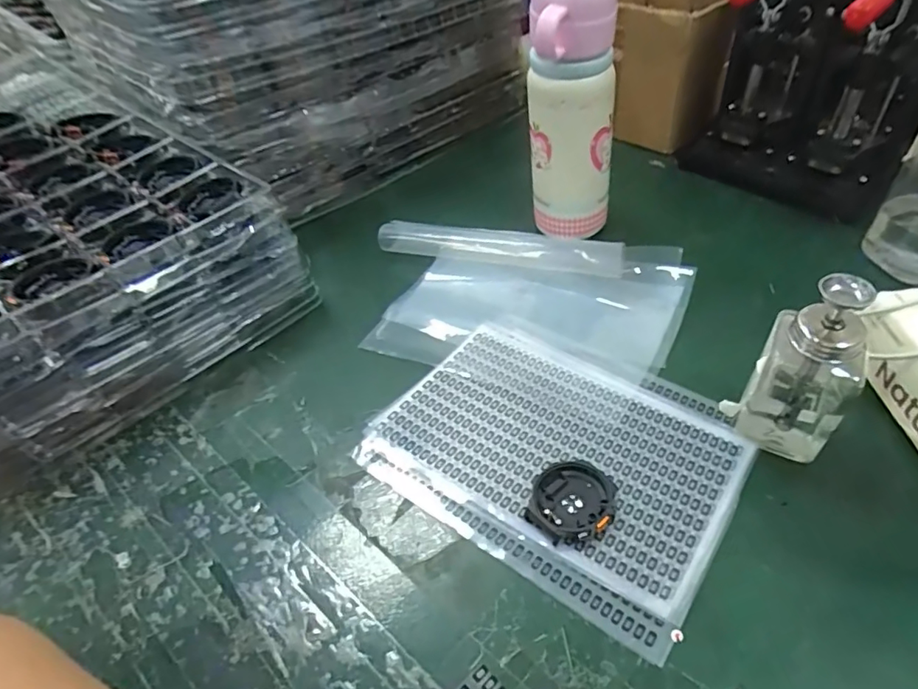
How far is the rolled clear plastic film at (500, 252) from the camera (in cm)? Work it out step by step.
Endpoints: (378, 235), (623, 261)
Physical size ≈ 23.1 cm
Size in the image = √((623 − 378)² + (261 − 235)²) = 246 px
Focal length ≈ 530 px
Depth = focal length × physical size ÷ size in the image = 530 × 23.1 ÷ 246 = 49.8 cm
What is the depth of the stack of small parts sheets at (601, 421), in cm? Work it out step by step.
Endpoints: (379, 413), (686, 617)
Physical size ≈ 24.9 cm
Size in the image = √((686 − 379)² + (617 − 413)²) = 369 px
Depth = focal length × physical size ÷ size in the image = 530 × 24.9 ÷ 369 = 35.8 cm
